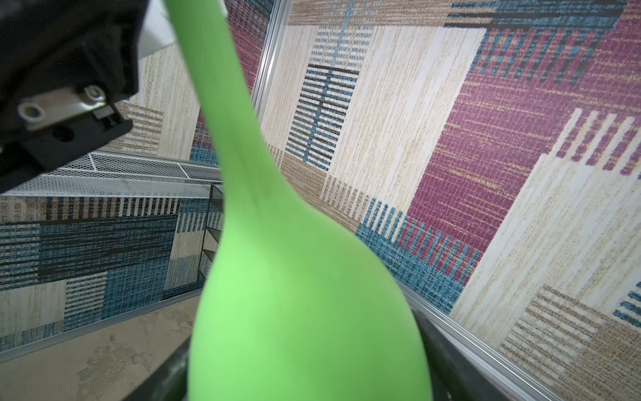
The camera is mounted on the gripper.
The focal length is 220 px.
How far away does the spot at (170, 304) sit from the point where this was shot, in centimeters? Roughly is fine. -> From the lens, the spot at (170, 304) is about 67 centimeters away.
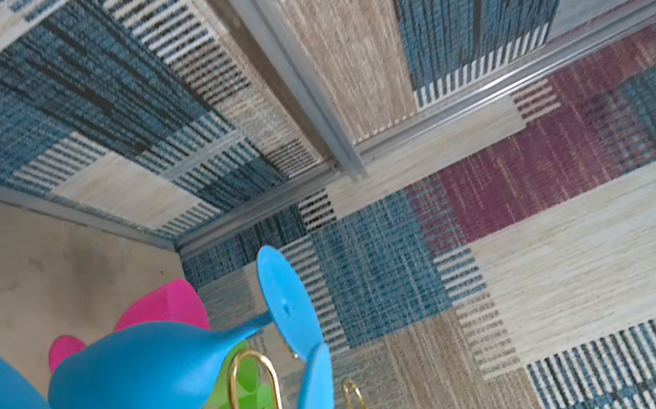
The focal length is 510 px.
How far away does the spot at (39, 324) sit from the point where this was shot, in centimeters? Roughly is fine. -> From the lens, the spot at (39, 324) is about 56 centimeters away.
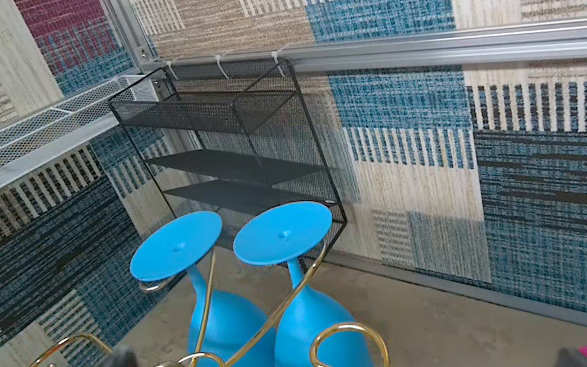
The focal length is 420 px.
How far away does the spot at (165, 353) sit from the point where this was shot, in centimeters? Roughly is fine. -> From the lens, the spot at (165, 353) is about 79 centimeters away.
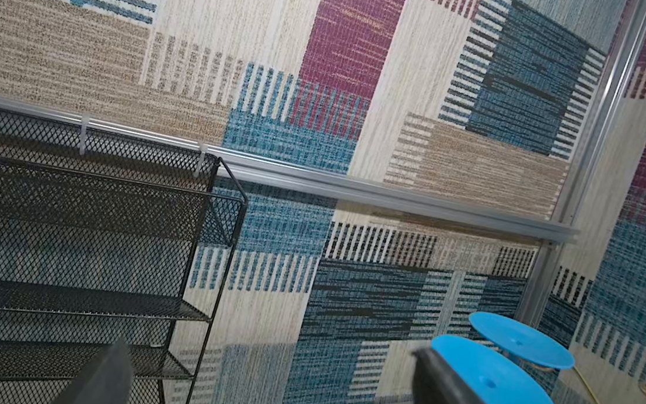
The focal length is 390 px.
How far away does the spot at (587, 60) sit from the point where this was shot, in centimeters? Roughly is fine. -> From the lens, the spot at (587, 60) is about 83 centimeters away.
